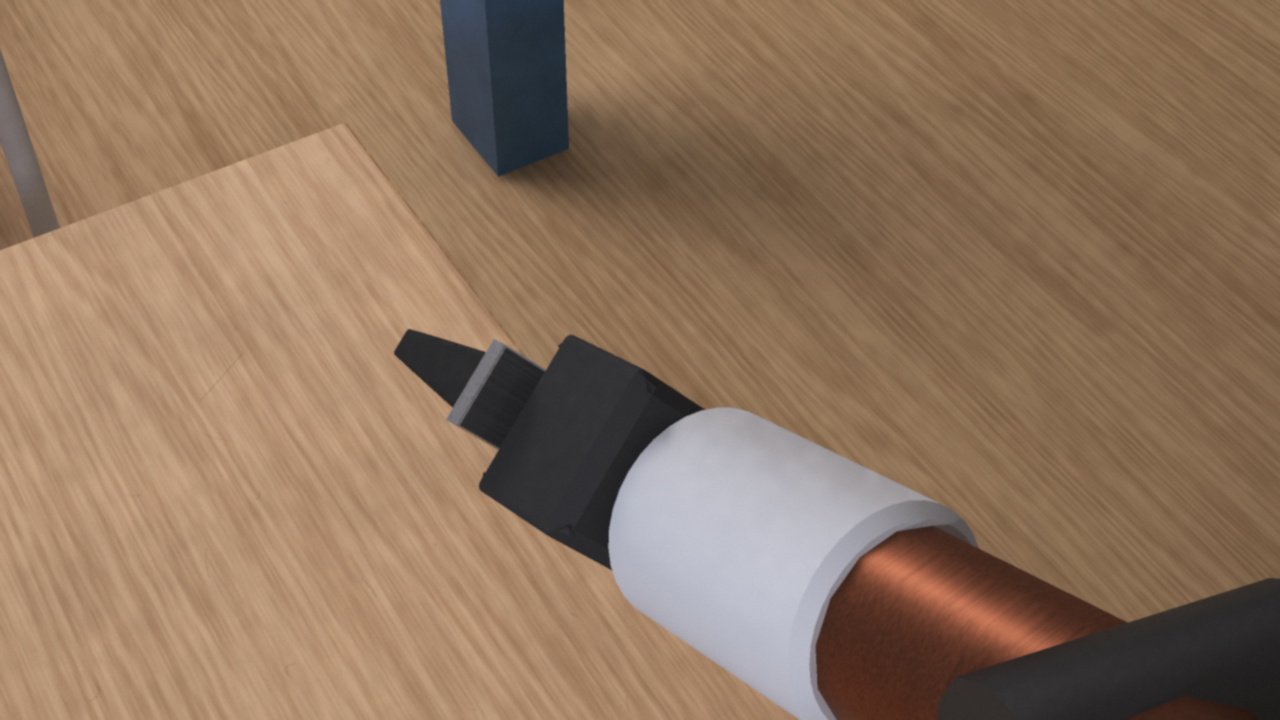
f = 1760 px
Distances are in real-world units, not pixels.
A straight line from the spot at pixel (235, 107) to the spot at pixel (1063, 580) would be 1.11 m long.
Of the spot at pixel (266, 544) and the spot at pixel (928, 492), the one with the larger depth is the spot at pixel (928, 492).
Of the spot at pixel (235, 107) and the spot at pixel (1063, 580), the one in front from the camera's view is the spot at pixel (1063, 580).
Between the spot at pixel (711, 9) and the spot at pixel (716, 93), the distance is 0.17 m.
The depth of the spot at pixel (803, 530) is 0.35 m.
